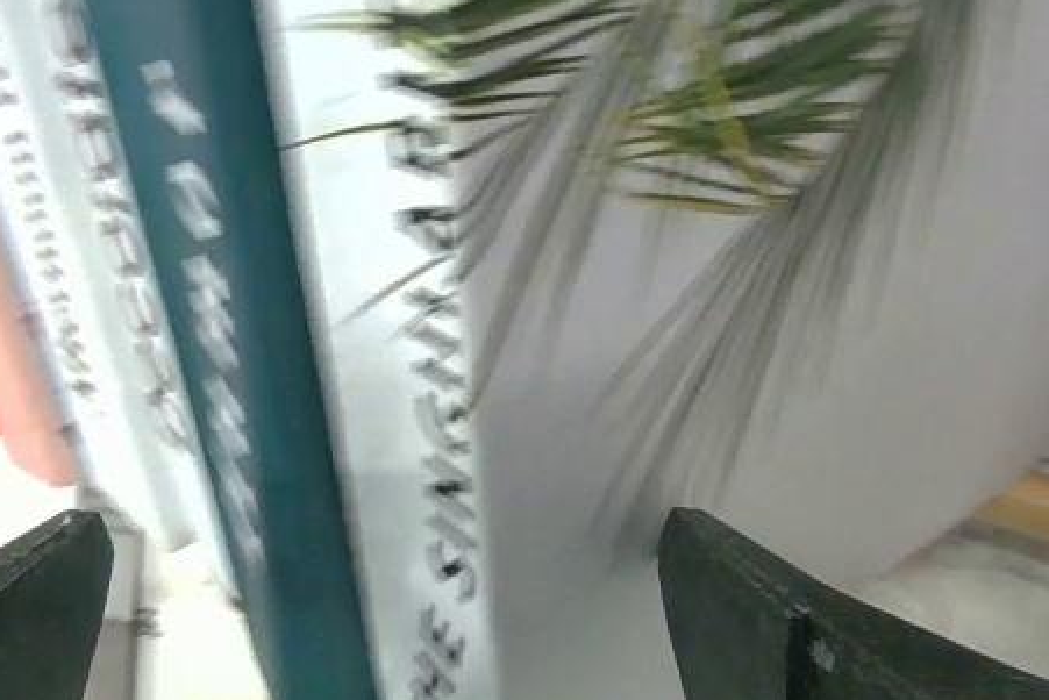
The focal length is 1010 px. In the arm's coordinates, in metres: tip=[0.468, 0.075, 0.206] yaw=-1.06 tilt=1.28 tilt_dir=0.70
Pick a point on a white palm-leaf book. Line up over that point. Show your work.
White palm-leaf book: at (722, 87)
Going straight down, the gripper lands at: (377, 526)
Error right in the picture ≈ 0.061 m
Error up in the picture ≈ 0.044 m
Picture right, in the arm's axes = (cos(yaw), sin(yaw)) = (cos(-1.06), sin(-1.06)) = (0.489, -0.872)
Picture up, in the arm's axes = (-sin(yaw), cos(yaw)) = (0.872, 0.489)
Move = error right · picture right + error up · picture up = 0.061 · (0.489, -0.872) + 0.044 · (0.872, 0.489) = (0.068, -0.032) m
Goal = tip + move = (0.468, 0.075) + (0.068, -0.032) = (0.536, 0.043) m
Distance to move = √(0.068² + (-0.032)²) = 0.075 m
Lined up before moving (within 0.02 m)? 0.075 ≥ 0.02, so no
